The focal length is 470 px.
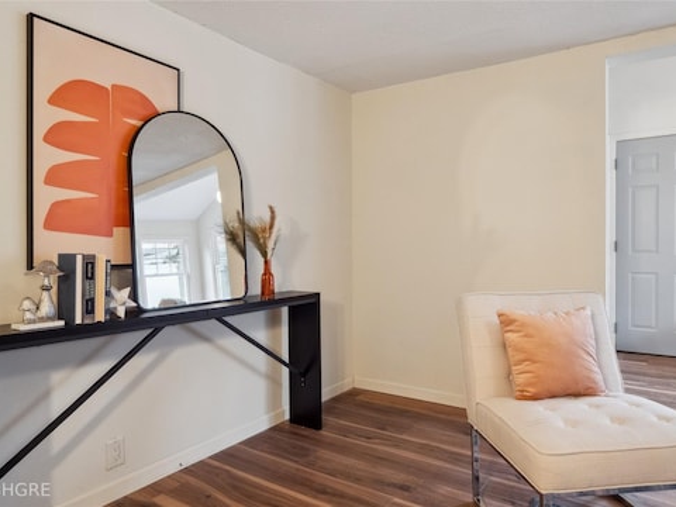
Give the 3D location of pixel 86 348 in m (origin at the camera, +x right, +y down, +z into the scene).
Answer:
(-1.03, 0.39, 1.96)

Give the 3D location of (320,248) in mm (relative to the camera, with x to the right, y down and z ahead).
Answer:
(-118, -34, 3225)

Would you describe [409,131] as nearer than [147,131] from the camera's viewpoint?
No

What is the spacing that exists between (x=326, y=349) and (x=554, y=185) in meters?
1.84

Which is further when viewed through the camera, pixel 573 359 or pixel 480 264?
pixel 480 264

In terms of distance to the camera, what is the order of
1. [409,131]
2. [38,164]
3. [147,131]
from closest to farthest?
1. [38,164]
2. [147,131]
3. [409,131]

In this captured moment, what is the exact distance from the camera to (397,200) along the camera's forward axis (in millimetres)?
3347

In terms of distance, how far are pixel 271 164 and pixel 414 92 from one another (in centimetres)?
120

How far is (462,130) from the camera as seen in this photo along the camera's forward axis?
3.07 meters

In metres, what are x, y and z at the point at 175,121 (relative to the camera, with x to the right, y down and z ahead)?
(-0.77, -0.62, 2.24)

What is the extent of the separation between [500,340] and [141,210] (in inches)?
65.5

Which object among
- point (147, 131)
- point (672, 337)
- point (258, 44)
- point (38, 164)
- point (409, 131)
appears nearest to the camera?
point (38, 164)

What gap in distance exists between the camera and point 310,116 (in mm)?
3151

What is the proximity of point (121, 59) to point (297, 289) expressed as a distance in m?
1.60

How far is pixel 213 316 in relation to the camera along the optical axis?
2.10m

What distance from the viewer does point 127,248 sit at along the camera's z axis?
6.84 ft

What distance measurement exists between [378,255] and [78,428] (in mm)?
2149

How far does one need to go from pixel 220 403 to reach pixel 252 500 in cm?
64

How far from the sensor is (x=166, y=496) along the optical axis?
80.0 inches

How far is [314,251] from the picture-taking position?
3.18 metres

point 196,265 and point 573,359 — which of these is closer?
point 573,359

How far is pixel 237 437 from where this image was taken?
257 cm

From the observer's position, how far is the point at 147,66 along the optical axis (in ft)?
7.06
